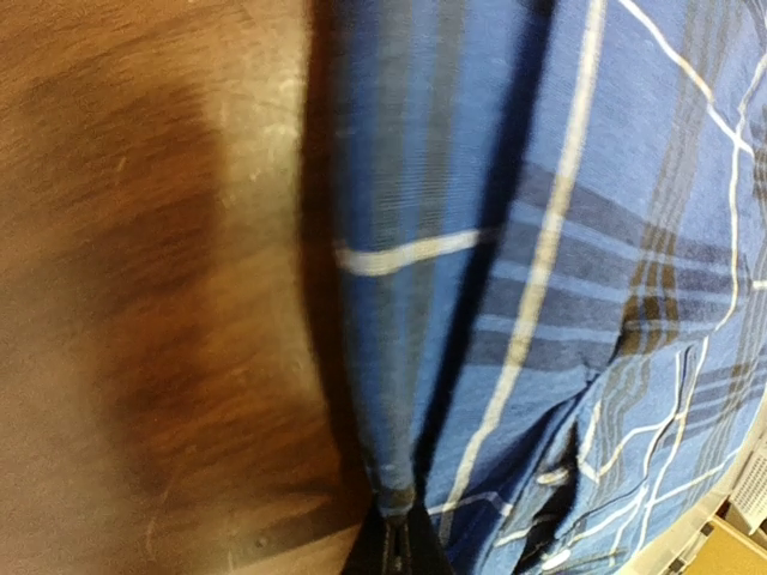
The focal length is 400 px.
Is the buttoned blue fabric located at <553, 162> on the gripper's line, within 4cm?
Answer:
No.
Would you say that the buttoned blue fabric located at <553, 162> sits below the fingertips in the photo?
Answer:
No.
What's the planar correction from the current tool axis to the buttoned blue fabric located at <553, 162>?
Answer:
3.1cm to the right, then 8.1cm up.
